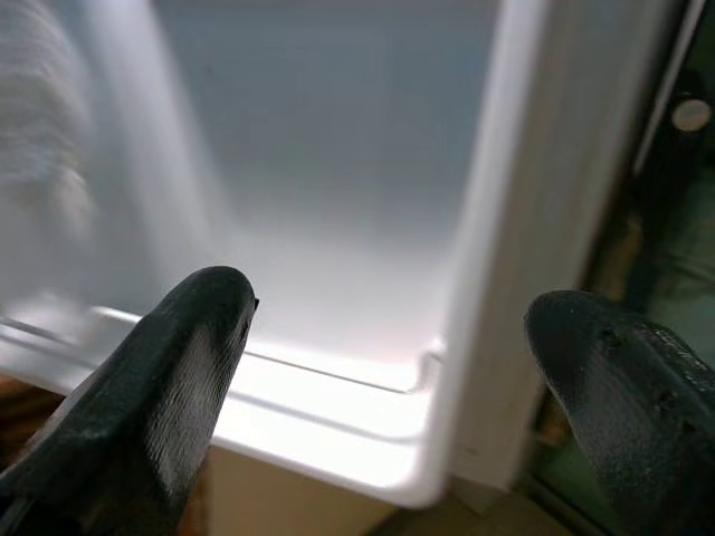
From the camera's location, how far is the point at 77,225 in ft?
0.912

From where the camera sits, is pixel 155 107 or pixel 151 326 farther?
pixel 155 107

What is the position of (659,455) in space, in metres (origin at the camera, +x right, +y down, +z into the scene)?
(0.044, 0.028, 0.065)

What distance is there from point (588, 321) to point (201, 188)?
227 mm

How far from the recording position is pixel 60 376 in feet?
0.901

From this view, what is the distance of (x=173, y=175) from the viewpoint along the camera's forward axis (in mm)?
263

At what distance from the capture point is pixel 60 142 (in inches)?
10.04

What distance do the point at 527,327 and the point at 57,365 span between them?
0.288 meters

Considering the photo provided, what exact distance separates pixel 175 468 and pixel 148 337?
0.020 metres

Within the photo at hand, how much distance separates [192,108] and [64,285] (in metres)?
0.148

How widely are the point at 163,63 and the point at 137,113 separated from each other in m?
0.035

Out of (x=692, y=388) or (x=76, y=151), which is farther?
(x=76, y=151)

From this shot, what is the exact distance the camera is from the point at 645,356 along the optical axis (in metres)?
0.070

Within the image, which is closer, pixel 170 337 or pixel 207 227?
pixel 170 337

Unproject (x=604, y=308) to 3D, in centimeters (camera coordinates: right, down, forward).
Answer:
(4.6, 0.8, 8.4)

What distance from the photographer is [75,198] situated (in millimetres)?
272

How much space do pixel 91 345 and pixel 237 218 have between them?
132mm

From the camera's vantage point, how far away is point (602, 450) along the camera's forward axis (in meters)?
0.078

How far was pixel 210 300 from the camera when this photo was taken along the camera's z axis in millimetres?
82

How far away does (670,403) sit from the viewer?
0.208 ft

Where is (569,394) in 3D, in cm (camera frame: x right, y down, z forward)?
(4.1, 2.5, 8.8)

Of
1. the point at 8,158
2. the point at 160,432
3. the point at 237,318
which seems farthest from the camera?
the point at 8,158

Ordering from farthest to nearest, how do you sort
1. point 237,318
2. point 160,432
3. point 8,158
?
point 8,158, point 237,318, point 160,432
